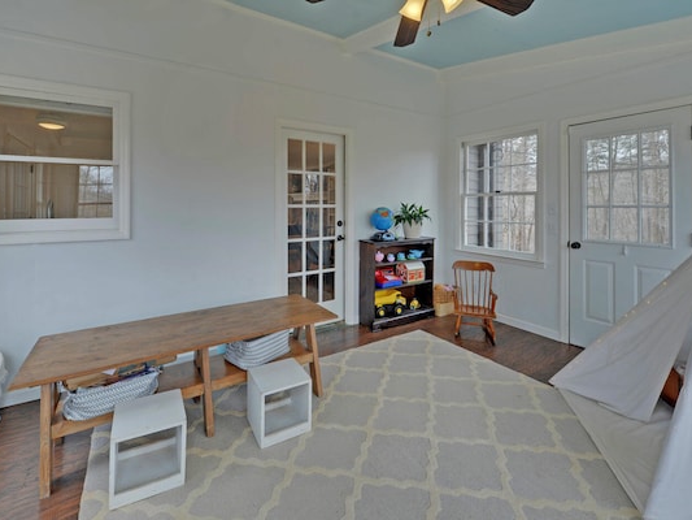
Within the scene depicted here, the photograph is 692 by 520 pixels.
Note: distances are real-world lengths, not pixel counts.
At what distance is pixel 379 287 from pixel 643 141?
2.60 m

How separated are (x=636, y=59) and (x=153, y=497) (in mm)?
4500

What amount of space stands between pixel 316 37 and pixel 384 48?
31.9 inches

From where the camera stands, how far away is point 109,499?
5.10 feet

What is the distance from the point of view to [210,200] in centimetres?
306

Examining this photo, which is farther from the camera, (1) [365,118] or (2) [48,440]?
(1) [365,118]

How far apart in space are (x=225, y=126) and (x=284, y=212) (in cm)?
92

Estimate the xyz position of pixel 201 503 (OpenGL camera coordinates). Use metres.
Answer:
(-0.64, -1.07, -1.59)

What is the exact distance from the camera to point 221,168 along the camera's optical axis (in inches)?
122

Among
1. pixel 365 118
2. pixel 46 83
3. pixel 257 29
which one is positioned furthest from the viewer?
pixel 365 118

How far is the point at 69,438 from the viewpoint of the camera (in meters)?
2.03

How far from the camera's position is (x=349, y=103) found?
388cm

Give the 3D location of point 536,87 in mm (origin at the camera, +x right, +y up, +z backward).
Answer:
(1895, 1721, -3800)

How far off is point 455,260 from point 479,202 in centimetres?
77

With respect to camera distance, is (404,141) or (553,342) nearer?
(553,342)

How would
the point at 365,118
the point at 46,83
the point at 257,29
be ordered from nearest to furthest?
the point at 46,83 < the point at 257,29 < the point at 365,118

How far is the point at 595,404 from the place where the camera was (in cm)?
242

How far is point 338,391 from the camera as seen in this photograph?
8.47ft

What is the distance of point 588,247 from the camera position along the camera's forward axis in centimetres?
355

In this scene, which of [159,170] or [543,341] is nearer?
[159,170]

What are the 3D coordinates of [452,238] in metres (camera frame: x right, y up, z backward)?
(1.33, 0.27, -4.75)

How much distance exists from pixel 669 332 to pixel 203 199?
323cm

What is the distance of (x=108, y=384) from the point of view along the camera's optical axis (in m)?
1.88
